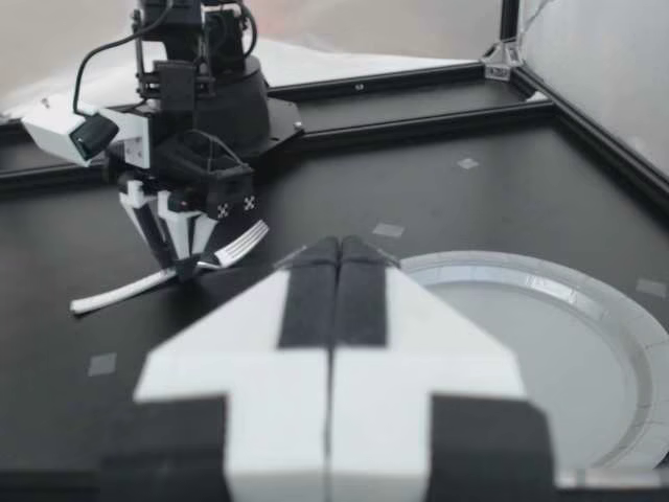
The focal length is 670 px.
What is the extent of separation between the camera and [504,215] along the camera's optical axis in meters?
0.66

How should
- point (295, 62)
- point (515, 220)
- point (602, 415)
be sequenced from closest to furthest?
point (602, 415)
point (515, 220)
point (295, 62)

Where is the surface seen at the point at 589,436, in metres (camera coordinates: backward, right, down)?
(-0.419, 0.163, 0.111)

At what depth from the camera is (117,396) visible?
0.48 m

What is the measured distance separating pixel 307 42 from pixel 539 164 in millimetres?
590

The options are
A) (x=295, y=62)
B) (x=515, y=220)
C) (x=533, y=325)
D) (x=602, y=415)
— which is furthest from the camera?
(x=295, y=62)

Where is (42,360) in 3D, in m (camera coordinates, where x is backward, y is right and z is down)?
(-0.528, -0.229, 0.079)

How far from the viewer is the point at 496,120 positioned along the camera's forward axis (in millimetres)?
844

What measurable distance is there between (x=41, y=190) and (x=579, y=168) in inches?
24.52

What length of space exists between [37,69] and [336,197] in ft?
2.01

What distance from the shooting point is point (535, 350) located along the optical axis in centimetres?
49.0

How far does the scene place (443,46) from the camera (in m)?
1.07

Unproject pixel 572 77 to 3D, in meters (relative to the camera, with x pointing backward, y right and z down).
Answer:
(-0.854, 0.310, -0.235)

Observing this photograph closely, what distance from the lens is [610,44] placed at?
0.76 metres

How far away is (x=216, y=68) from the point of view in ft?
2.51

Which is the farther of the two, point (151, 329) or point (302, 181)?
point (302, 181)

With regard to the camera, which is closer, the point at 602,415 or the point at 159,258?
the point at 602,415

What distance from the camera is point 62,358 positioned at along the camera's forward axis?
0.53 metres

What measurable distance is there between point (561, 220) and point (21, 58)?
84.2 cm

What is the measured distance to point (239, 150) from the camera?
791 millimetres

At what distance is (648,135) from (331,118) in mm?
395

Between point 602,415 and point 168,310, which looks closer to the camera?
point 602,415

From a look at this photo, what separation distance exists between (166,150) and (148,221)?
0.07 metres
